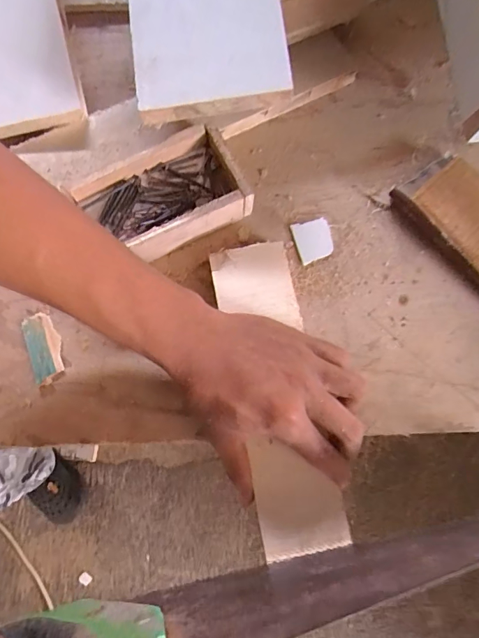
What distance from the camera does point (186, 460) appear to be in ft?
3.423

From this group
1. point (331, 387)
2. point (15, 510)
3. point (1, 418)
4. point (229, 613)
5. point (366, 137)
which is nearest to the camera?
point (229, 613)

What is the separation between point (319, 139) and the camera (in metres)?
0.393

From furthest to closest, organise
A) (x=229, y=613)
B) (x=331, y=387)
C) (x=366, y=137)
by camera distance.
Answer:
(x=366, y=137)
(x=331, y=387)
(x=229, y=613)

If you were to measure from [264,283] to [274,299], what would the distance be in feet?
0.052

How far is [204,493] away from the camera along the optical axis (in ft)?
3.299

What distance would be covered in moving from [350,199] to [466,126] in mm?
103

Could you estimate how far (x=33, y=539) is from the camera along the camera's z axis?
3.159 ft

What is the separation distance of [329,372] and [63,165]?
0.293m

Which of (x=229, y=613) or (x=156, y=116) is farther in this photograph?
(x=156, y=116)

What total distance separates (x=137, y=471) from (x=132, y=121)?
0.874 m

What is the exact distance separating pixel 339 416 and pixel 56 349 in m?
0.236

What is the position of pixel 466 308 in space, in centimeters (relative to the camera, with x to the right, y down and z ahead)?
(19.6, -0.9, 35.7)

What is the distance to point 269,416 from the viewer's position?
0.905 feet

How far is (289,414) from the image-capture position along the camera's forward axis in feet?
0.902

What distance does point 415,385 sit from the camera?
34.2cm

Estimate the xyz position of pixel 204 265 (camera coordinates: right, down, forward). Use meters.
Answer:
(-0.031, -0.048, 0.369)

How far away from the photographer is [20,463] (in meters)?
0.883

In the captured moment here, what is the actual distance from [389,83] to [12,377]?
1.435 feet

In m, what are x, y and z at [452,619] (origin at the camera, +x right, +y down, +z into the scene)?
(0.467, 0.660, 0.909)

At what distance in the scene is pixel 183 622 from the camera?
245mm

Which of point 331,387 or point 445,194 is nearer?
point 331,387

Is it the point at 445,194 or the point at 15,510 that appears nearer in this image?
the point at 445,194
